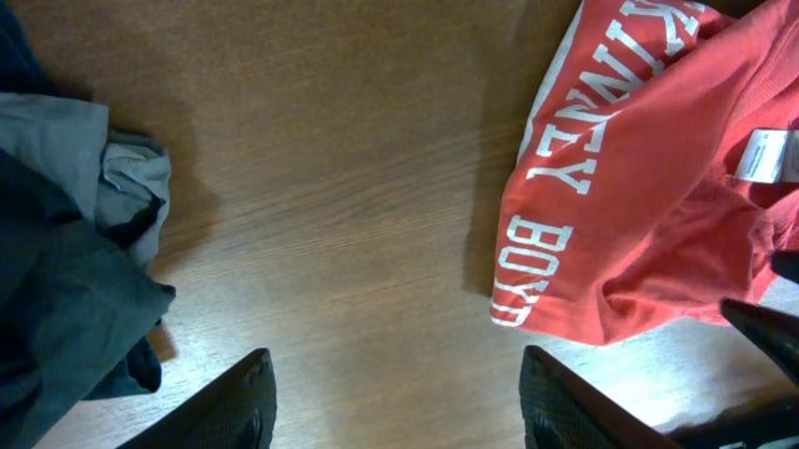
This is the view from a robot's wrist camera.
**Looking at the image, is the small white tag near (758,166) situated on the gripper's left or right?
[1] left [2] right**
[2]

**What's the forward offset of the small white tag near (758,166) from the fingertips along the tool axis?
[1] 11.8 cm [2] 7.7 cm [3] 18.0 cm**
[3]

